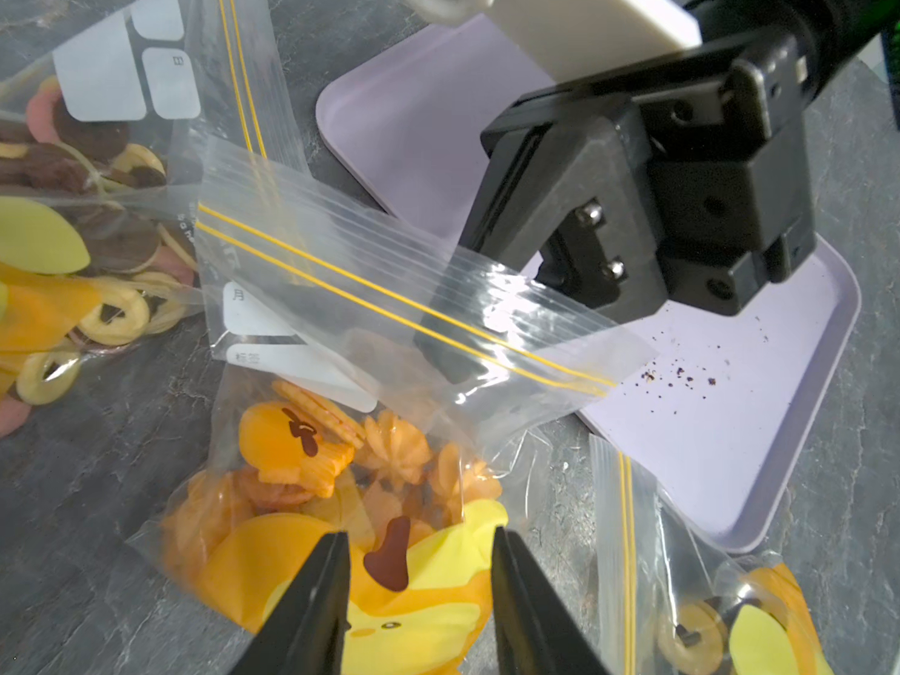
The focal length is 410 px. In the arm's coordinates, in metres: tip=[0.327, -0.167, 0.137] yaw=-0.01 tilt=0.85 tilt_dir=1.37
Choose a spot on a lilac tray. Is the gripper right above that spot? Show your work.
Lilac tray: pixel (713, 417)
Where the gripper would land: (366, 521)
Offset right in the picture ≈ 0.228 m
Offset up in the picture ≈ 0.057 m
Picture right, in the arm's axes = (cos(yaw), sin(yaw)) = (cos(-0.01), sin(-0.01)) = (1.000, -0.010)
Picture up, in the arm's axes = (-sin(yaw), cos(yaw)) = (0.010, 1.000)
Move = offset right × picture right + offset up × picture up = 0.228 × (1.000, -0.010) + 0.057 × (0.010, 1.000) = (0.229, 0.055) m
Goal = tip + move = (0.327, -0.167) + (0.229, 0.055) = (0.556, -0.112) m
Length of the move = √(0.229² + 0.055²) = 0.236 m
Lined up (within 0.02 m)? 0.236 ≥ 0.02, so no
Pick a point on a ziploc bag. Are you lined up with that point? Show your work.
Ziploc bag: pixel (31, 200)
Where the gripper would land: (366, 521)
Offset right in the picture ≈ -0.142 m
Offset up in the picture ≈ 0.113 m
Picture right, in the arm's axes = (cos(yaw), sin(yaw)) = (cos(-0.01), sin(-0.01)) = (1.000, -0.010)
Picture up, in the arm's axes = (-sin(yaw), cos(yaw)) = (0.010, 1.000)
Move = offset right × picture right + offset up × picture up = -0.142 × (1.000, -0.010) + 0.113 × (0.010, 1.000) = (-0.141, 0.114) m
Goal = tip + move = (0.327, -0.167) + (-0.141, 0.114) = (0.186, -0.053) m
Length of the move = √((-0.141)² + 0.114²) = 0.181 m
Lined up (within 0.02 m)? 0.181 ≥ 0.02, so no
